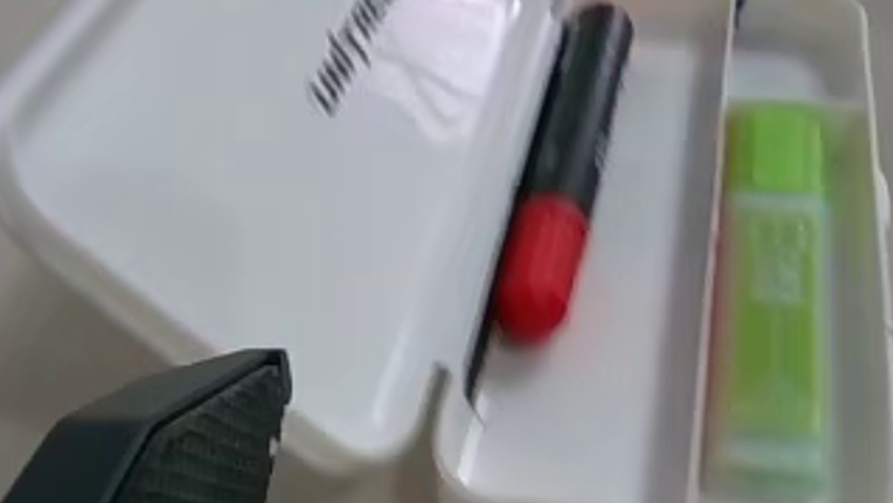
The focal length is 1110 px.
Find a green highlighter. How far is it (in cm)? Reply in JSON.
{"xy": [768, 439], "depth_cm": 21.0}
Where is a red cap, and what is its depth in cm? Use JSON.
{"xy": [534, 279], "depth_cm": 23.5}
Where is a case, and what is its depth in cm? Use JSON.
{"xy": [262, 136], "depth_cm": 20.7}
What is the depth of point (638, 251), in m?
0.260
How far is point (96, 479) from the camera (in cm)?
7.0
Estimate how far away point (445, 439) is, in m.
0.208
